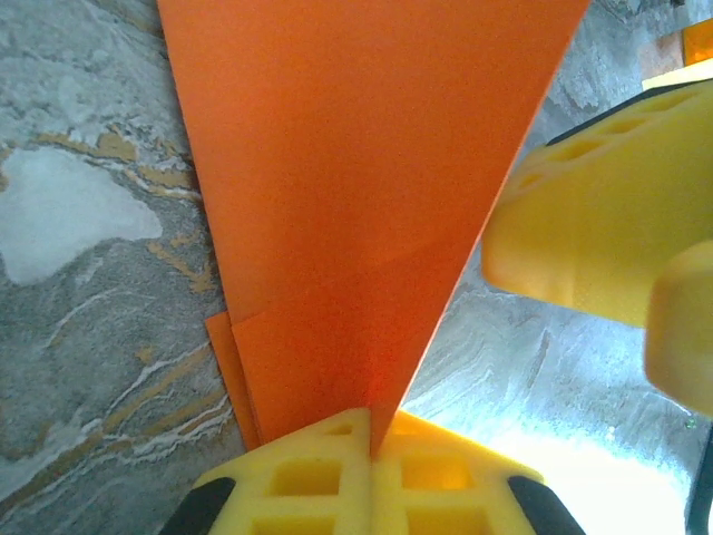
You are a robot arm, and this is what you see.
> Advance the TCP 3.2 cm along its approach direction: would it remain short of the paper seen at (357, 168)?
Nope
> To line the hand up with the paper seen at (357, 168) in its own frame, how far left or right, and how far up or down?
Left 0.2 cm, up 5.2 cm
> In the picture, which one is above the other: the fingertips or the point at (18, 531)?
The fingertips
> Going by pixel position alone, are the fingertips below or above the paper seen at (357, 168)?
Below
